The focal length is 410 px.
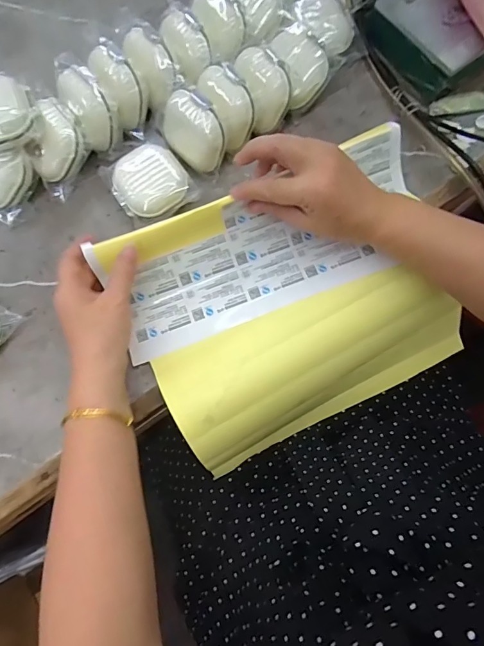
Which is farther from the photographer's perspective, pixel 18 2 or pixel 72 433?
pixel 18 2

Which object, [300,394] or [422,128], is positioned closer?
[300,394]

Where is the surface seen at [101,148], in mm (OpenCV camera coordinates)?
(-153, -189, 447)

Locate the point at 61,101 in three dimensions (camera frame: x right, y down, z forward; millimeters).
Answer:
(-188, -230, 428)

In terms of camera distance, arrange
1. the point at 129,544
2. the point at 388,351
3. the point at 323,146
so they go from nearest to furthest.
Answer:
the point at 129,544
the point at 323,146
the point at 388,351

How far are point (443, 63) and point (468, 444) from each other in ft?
1.311

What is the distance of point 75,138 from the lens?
1.388 ft

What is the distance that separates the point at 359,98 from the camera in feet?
1.602

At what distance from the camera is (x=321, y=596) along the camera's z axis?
0.921 ft

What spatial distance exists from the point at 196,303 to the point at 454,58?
377mm

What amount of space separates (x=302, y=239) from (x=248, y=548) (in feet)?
0.992

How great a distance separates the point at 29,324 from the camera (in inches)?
16.79

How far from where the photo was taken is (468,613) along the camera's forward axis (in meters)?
0.175

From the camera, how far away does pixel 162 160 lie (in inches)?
16.77

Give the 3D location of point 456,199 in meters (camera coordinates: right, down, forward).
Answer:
(0.223, -0.129, 0.429)

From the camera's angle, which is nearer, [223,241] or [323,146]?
[323,146]

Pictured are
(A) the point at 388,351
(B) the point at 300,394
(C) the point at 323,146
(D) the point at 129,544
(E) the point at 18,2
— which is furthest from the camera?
(E) the point at 18,2

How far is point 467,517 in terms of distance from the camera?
30.0 centimetres

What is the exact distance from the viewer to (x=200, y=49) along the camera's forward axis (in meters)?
0.431

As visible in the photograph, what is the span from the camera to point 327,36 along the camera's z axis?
17.65 inches

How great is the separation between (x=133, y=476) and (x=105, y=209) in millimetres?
286

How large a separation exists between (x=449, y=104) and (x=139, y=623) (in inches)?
22.55

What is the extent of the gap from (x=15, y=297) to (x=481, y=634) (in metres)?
0.453
